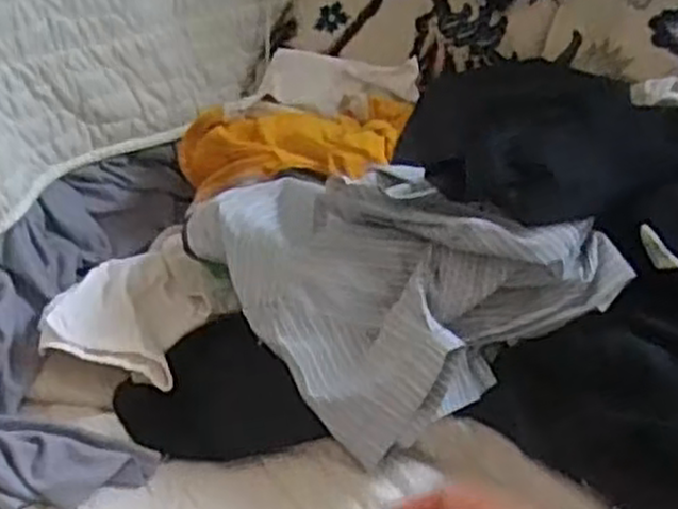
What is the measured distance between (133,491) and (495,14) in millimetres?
583

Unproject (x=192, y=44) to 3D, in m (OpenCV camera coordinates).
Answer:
(-0.144, -0.207, 0.828)

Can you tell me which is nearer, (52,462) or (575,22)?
(52,462)

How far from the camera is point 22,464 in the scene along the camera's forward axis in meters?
0.548

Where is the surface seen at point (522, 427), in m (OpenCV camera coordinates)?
(0.126, 0.119, 0.576)

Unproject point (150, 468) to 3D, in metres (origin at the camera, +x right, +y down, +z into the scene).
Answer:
(-0.130, 0.147, 0.581)

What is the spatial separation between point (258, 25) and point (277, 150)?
218mm

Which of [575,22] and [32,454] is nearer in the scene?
[32,454]

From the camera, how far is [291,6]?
897 mm

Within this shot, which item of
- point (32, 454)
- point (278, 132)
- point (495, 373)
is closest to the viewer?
point (32, 454)

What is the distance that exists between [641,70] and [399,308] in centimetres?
36.9

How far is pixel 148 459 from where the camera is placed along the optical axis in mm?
583

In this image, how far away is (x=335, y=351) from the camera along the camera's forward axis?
22.85 inches

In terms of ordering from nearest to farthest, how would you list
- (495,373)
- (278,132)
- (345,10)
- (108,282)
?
1. (495,373)
2. (108,282)
3. (278,132)
4. (345,10)

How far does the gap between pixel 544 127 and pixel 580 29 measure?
0.791 feet

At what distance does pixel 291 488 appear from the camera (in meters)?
0.579

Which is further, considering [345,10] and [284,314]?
[345,10]

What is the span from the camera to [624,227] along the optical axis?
61.0 cm

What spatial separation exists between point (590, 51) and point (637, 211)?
250 mm

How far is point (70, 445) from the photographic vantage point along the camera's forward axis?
563 millimetres

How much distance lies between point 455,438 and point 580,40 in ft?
1.406

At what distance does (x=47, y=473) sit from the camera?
0.552 meters

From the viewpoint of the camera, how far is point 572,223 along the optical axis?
592mm
